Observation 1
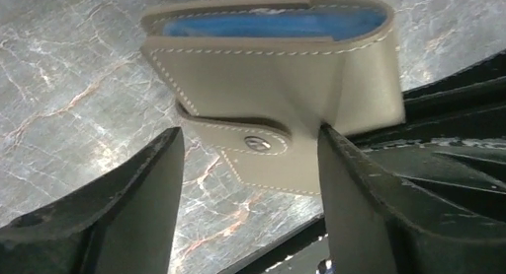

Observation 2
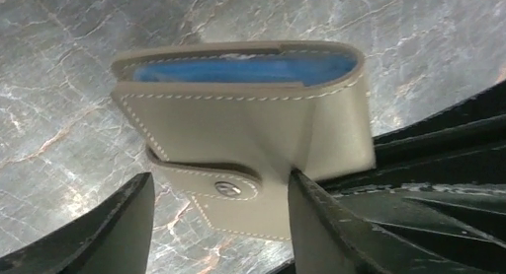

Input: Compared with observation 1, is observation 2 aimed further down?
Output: No
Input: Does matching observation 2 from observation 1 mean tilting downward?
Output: No
